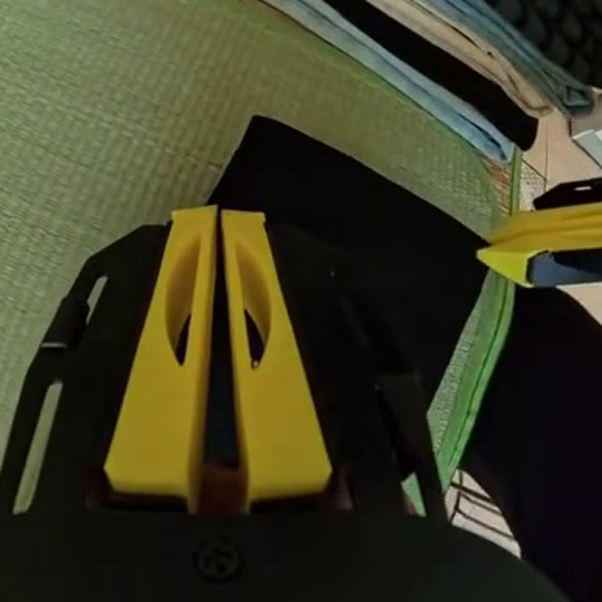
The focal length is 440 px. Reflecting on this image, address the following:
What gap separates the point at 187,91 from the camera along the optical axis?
27.4 cm

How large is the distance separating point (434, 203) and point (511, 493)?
263mm

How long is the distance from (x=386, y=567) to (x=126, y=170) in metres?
0.26

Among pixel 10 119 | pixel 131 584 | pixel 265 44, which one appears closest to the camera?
pixel 131 584

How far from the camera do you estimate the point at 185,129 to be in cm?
27.3

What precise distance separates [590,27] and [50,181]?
39.6 centimetres

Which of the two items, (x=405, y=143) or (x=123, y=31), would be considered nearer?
(x=123, y=31)

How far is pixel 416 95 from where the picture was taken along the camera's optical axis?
0.35m

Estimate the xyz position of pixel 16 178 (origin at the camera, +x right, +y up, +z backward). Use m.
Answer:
(-0.175, 0.073, -0.224)

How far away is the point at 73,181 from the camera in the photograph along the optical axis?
240mm

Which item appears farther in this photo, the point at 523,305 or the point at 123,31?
the point at 523,305

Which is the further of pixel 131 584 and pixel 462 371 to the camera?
pixel 462 371

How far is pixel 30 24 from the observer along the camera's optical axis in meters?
0.22

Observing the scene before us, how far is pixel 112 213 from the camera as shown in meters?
0.25

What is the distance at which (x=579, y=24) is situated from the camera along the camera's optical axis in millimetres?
247

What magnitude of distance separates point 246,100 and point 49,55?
0.15m

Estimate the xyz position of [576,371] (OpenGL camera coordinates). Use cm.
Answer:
(24.0, -6.7, -34.6)

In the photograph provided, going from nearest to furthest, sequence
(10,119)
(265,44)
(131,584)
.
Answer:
(131,584), (10,119), (265,44)

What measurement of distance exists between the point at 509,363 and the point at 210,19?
0.37m

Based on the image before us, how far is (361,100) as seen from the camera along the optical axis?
334 millimetres

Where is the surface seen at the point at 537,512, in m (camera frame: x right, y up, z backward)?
(0.214, -0.191, -0.346)

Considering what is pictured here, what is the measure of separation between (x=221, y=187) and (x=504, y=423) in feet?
0.99

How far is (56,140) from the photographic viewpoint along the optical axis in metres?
0.23
